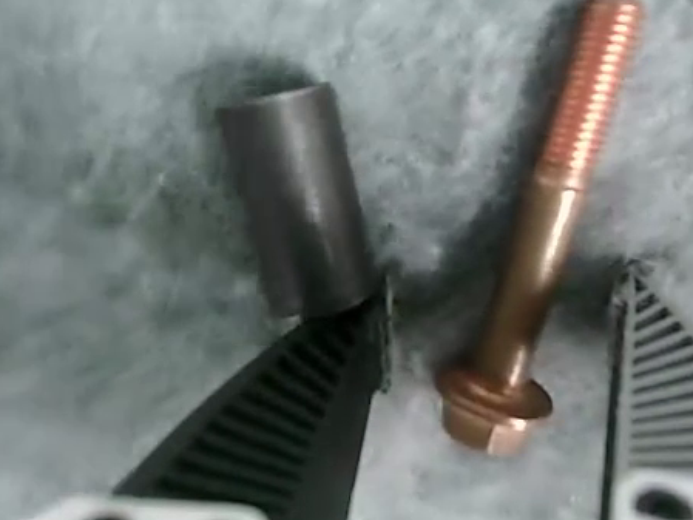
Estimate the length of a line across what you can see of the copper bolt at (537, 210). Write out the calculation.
Real span ≈ 7.4 cm
Edges: (481, 450), (586, 2)
Span in the image = √((586 − 481)² + (450 − 2)²) = 460 px
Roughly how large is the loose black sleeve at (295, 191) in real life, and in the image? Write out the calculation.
Real span ≈ 3.5 cm
Edges: (272, 95), (326, 314)
Span in the image = √((326 − 272)² + (314 − 95)²) = 226 px
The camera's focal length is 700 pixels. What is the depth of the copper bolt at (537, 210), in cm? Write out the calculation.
Depth = focal length × real span / span in the image = 700 × 7.4 / 460 = 11.3 cm
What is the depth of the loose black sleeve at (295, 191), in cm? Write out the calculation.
Depth = focal length × real span / span in the image = 700 × 3.5 / 226 = 10.8 cm
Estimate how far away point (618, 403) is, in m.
0.089
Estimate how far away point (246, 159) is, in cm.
10.5
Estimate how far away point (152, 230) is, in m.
0.119
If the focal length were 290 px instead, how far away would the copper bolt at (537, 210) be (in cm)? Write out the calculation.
Depth = focal length × real span / span in the image = 290 × 7.4 / 460 = 4.7 cm
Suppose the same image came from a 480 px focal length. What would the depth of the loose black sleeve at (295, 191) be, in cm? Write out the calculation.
Depth = focal length × real span / span in the image = 480 × 3.5 / 226 = 7.4 cm
